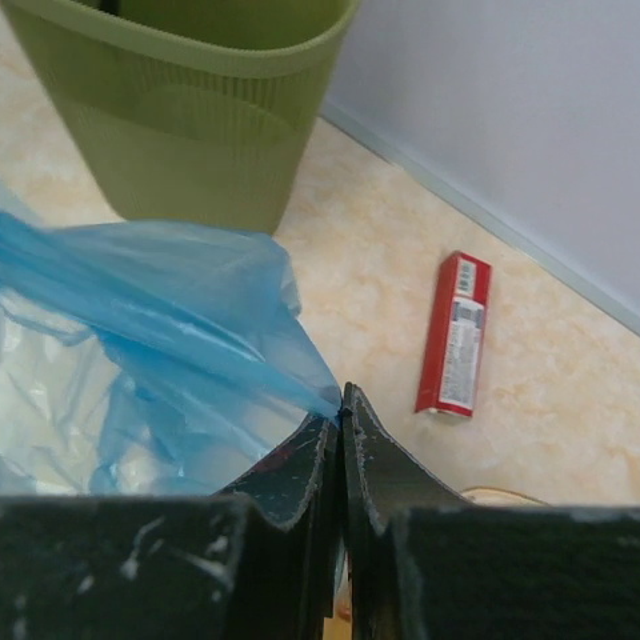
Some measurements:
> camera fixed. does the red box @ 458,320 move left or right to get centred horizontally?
left
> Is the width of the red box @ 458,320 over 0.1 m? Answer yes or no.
no
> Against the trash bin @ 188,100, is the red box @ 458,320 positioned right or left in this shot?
right
